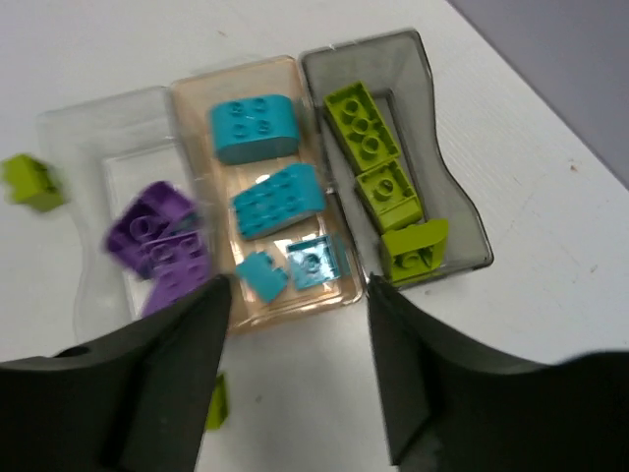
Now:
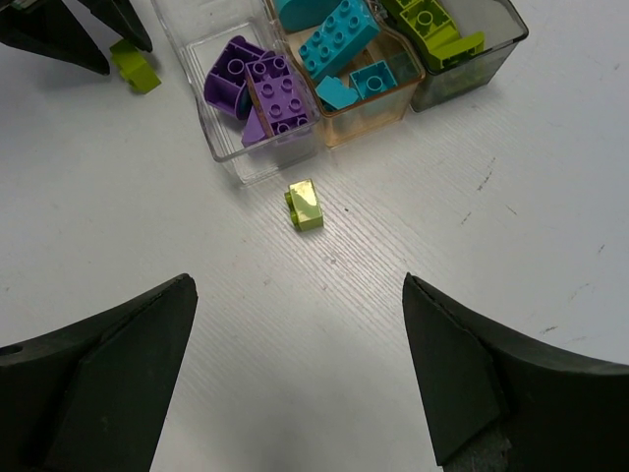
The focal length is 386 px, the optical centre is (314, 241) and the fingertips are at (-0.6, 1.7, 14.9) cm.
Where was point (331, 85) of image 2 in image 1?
[253, 264]
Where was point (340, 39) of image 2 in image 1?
[274, 211]
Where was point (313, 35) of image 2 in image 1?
[245, 193]
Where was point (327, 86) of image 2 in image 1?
[248, 265]
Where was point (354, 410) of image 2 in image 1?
out of view
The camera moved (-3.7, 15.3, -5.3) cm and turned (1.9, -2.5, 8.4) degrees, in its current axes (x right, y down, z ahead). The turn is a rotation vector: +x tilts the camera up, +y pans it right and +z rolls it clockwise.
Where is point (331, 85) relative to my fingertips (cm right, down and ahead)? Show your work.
In image 1: (253, 264)
Lens distortion: small
Corrected for the turn = (253, 264) rotated by (-1.9, 2.5, -8.4) degrees = (275, 284)
Shift in y = 284 - 85 = 199 px
Pixels from centre = 284 - 241 = 43 px
Depth = (focal length * move down - pixels from centre * move ahead) / shift = (386 * 15.3 - 43 * (-5.3)) / 199 = (5905.8 - (-227.9)) / 199 = 6133.7 / 199 = 30.8 cm
Right of the camera = (x - centre x) * depth / focal length = (331 - 314) * 30.8 / 386 = 1.4 cm
Down from the camera = (y - centre y) * depth / focal length = (85 - 241) * 30.8 / 386 = -12.4 cm
From the fingertips = (right, down, depth) - fingertips = (1.4, -12.4, 30.8) - (-0.6, 1.7, 14.9) = (2.0, -14.1, 15.9) cm
Between the fingers? no
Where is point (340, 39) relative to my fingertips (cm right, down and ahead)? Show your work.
In image 1: (274, 211)
Lens distortion: small
Corrected for the turn = (274, 211) rotated by (-1.9, 2.5, -8.4) degrees = (288, 229)
Shift in y = 229 - 39 = 190 px
Pixels from centre = 229 - 241 = -12 px
Depth = (focal length * move down - pixels from centre * move ahead) / shift = (386 * 15.3 - (-12) * (-5.3)) / 190 = (5905.8 - 63.6) / 190 = 5842.2 / 190 = 30.7 cm
Right of the camera: about 2.1 cm
Down from the camera: about -16.2 cm
From the fingertips = (right, down, depth) - fingertips = (2.1, -16.2, 30.7) - (-0.6, 1.7, 14.9) = (2.7, -17.9, 15.8) cm
Between the fingers? no
